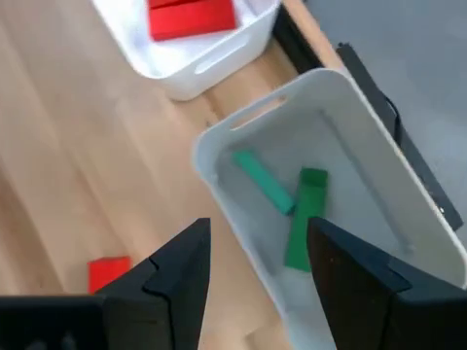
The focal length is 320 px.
A curtain drawn across the picture starting from the right side would cover which first, the orange-red block located at (108, 267) or the green block located at (314, 176)?
The green block.
If the image were flipped only top to bottom, which side of the green block located at (314, 176) would the orange-red block located at (108, 267) be on, right or left?
Left.
